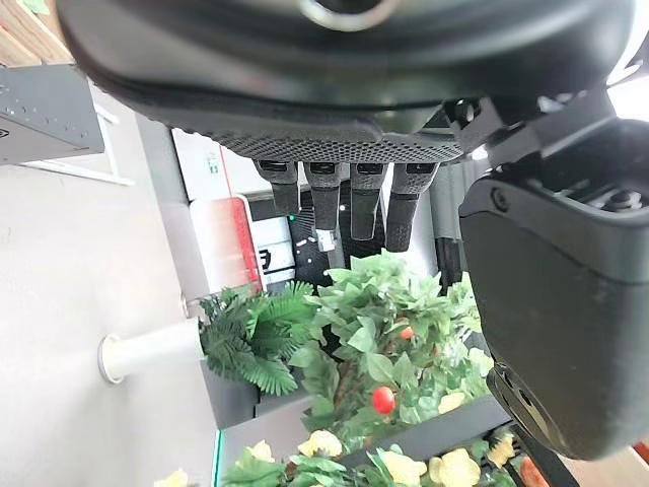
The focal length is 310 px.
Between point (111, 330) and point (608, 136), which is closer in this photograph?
point (608, 136)

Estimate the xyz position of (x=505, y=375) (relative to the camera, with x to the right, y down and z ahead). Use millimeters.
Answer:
(51, 37, 95)

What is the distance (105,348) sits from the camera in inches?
54.28

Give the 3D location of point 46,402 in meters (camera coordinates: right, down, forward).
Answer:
(-0.987, 0.500, 1.024)

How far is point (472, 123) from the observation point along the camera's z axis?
0.193ft

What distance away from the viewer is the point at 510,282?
7.4cm

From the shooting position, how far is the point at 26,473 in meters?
0.875

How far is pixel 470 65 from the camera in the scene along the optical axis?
1.84 inches

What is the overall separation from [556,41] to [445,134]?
0.027m

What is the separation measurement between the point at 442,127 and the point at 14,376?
1.386m

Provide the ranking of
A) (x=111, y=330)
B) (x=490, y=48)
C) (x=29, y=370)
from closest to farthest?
(x=490, y=48)
(x=29, y=370)
(x=111, y=330)

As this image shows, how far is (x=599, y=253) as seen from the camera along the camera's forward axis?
0.052 m

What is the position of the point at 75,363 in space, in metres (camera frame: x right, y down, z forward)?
(-1.035, 0.431, 1.205)

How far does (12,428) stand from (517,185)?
1379 millimetres

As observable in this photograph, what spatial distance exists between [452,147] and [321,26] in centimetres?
4.4

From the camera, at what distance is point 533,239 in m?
0.062

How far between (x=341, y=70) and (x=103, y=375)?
176.0cm

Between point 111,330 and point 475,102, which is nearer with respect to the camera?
point 475,102

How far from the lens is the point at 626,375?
2.43 inches

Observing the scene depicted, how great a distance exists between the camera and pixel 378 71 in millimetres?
47

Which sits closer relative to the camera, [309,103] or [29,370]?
[309,103]

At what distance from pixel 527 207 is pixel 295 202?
114 mm

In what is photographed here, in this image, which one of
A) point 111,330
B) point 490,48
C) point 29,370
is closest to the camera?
point 490,48
